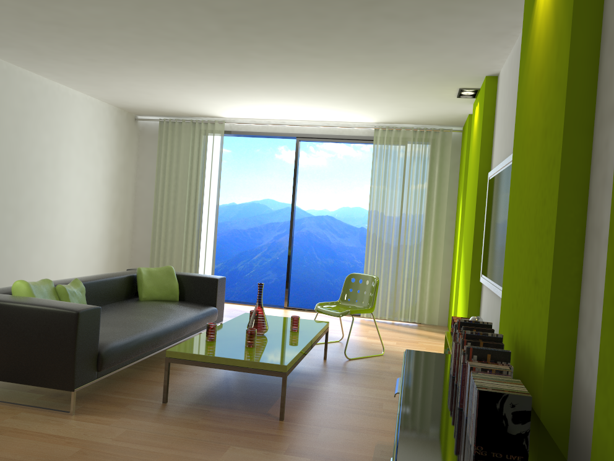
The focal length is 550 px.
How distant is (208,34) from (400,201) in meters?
3.82

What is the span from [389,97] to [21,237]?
13.9ft

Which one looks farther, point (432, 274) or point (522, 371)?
point (432, 274)

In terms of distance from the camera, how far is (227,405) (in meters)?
3.61

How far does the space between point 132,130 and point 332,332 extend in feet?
13.8

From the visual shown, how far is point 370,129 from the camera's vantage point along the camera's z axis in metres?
7.51

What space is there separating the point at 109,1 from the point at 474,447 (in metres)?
3.55

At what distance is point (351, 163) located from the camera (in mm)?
13783

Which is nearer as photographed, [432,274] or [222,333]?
[222,333]

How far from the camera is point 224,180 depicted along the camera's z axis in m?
13.6

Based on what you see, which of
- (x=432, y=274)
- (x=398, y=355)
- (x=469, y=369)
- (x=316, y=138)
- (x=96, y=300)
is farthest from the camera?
(x=316, y=138)

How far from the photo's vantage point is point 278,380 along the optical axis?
425cm

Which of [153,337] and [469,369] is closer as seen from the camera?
[469,369]

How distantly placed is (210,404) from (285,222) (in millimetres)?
10426

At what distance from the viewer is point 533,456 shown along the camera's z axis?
166cm

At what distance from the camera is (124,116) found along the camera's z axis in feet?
25.5

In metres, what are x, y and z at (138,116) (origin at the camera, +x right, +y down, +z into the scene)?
(-2.49, -1.69, 8.12)

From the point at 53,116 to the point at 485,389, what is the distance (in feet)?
19.8

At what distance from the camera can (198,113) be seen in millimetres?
7588

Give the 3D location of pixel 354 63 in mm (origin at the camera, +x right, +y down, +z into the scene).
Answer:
(413, -1438, 4738)

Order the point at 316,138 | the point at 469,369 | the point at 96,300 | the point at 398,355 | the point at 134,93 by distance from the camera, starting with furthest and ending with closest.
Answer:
the point at 316,138 → the point at 134,93 → the point at 398,355 → the point at 96,300 → the point at 469,369

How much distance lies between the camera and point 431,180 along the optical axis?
7.23m

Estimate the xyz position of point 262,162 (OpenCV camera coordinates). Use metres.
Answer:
(-1.12, -1.71, 13.87)
